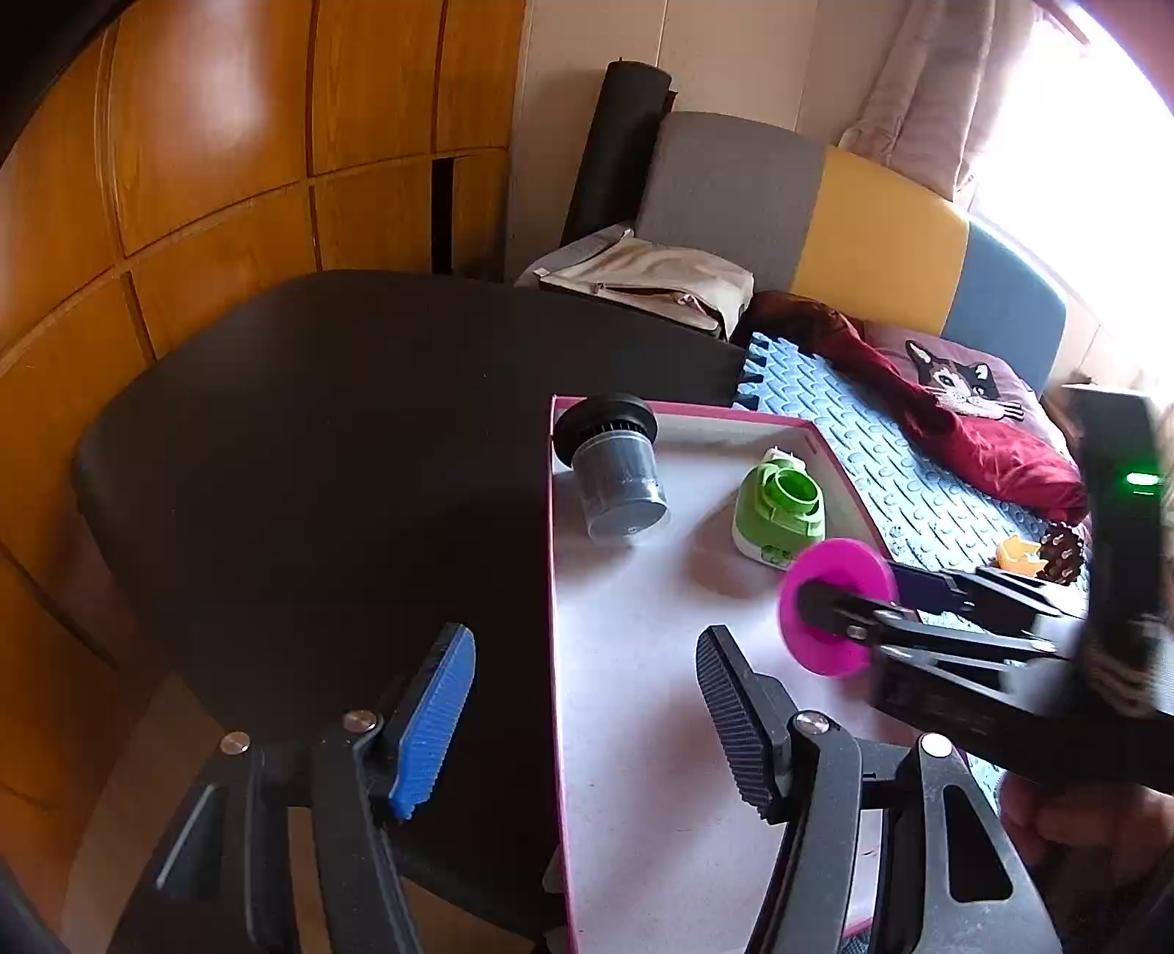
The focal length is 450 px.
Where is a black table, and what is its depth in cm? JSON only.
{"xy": [330, 439], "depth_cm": 29.3}
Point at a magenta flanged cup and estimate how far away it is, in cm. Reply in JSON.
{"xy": [822, 645], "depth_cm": 16.2}
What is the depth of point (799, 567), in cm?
17.1
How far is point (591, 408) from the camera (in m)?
0.228
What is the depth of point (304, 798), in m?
0.059
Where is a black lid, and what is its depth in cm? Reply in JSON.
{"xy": [590, 417], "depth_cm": 22.7}
